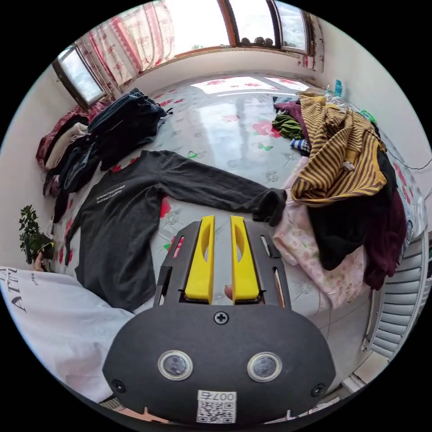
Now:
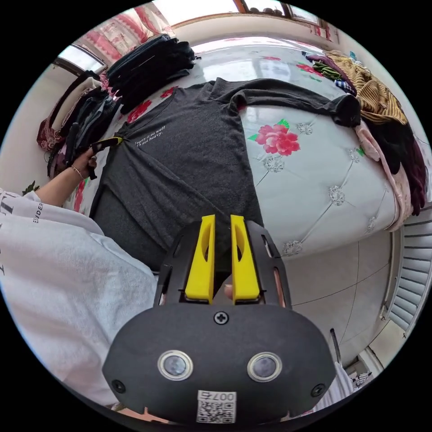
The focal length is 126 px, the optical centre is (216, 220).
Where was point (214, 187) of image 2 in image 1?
[139, 281]
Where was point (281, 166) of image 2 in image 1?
hidden
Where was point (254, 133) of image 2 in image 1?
[167, 243]
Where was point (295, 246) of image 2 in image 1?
hidden
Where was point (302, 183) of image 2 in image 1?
hidden
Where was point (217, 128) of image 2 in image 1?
[147, 231]
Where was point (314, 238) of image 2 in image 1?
hidden
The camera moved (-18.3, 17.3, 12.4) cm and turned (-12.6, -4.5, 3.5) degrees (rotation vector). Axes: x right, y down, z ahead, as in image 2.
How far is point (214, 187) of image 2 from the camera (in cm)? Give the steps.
Match in image 1: (139, 281)
Lens distortion: too large to triangulate
Depth: about 22.0 cm
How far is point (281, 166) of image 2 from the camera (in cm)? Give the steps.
Match in image 1: hidden, so can't triangulate
Depth: about 19.5 cm
